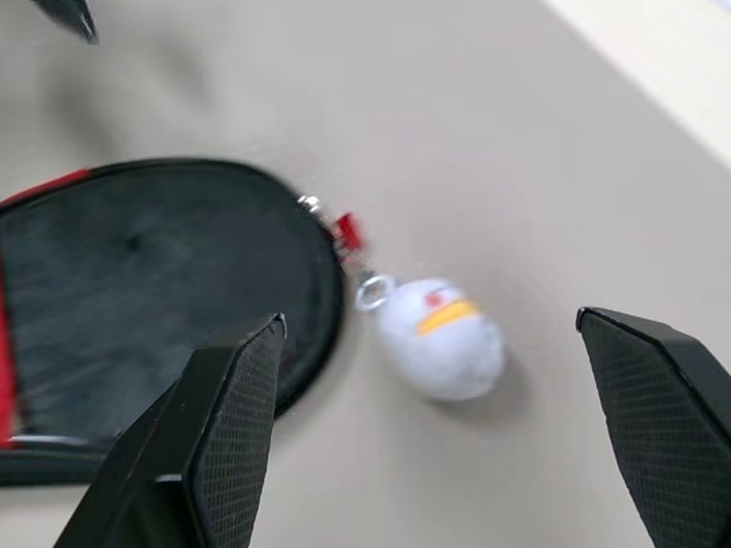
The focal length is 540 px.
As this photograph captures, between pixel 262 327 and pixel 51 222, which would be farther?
pixel 51 222

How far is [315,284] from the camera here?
244 millimetres

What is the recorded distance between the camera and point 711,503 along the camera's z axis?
0.064 metres

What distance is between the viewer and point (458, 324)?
20.0 cm

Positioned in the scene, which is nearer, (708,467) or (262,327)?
(708,467)

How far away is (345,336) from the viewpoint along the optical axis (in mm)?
240

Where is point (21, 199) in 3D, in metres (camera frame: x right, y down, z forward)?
(-0.165, -0.036, 0.258)

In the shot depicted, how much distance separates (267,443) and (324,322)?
0.469ft

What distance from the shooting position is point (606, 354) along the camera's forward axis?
0.095 m

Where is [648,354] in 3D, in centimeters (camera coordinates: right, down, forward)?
(4.2, 1.2, 7.9)

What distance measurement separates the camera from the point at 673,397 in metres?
0.072

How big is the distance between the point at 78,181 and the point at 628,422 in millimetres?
268

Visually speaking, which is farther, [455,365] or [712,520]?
[455,365]

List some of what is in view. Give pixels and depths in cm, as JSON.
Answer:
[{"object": "white-yellow charm", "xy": [440, 337], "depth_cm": 19.8}]

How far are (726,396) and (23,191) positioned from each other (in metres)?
0.294

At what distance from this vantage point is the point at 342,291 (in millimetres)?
247

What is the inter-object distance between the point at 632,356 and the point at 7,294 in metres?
0.247

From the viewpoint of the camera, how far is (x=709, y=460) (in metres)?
0.064
